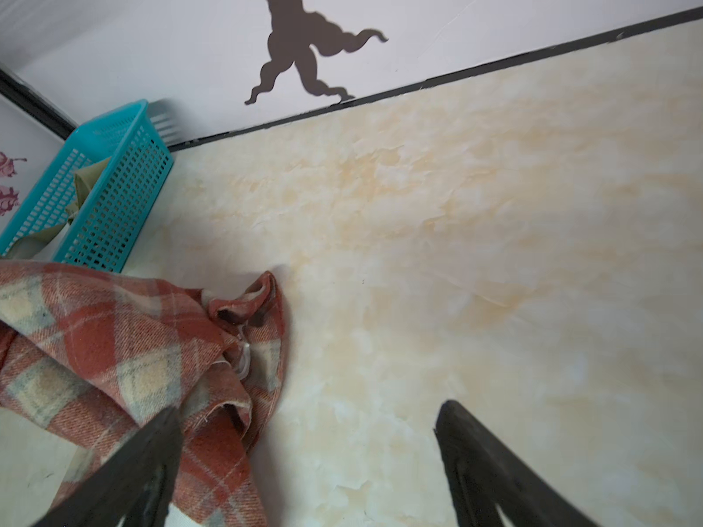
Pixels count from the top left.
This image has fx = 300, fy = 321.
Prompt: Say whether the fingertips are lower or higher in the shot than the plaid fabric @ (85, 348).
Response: lower

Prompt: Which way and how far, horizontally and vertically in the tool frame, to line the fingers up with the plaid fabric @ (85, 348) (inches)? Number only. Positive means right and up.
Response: [-7.0, -3.0]

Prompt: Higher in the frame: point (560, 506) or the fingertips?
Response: the fingertips

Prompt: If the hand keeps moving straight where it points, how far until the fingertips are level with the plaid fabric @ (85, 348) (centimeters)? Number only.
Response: 11.2

